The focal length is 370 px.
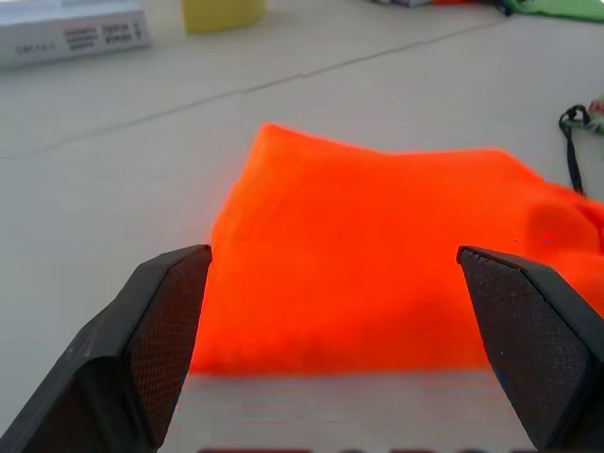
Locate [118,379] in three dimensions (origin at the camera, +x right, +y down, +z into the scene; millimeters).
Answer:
(-29, 24, 59)

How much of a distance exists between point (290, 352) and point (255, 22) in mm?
445

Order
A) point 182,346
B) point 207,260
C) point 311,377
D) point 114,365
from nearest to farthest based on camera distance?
point 114,365, point 182,346, point 207,260, point 311,377

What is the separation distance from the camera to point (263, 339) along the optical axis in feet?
0.420

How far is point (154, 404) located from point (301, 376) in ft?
0.223

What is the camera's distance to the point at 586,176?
0.227m

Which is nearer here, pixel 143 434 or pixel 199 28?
pixel 143 434

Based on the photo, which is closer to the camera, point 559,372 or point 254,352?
point 559,372

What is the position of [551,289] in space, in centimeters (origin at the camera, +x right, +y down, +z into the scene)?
(4.8, 1.2, 7.0)

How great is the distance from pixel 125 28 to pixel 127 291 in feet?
1.310

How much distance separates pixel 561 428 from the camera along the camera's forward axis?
6.2cm

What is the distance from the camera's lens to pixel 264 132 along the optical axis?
0.201 m

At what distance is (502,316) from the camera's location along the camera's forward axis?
3.19 inches

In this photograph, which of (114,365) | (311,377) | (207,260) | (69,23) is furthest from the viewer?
(69,23)

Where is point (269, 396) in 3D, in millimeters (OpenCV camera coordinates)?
(-11, 56, 122)

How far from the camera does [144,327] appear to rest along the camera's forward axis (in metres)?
0.063

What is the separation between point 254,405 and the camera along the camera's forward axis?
0.119m

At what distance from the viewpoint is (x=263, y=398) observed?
12.1cm

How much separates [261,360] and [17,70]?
1.241 feet

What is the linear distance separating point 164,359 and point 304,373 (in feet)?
0.224

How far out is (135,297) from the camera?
0.067m

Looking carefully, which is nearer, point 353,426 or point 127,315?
point 127,315
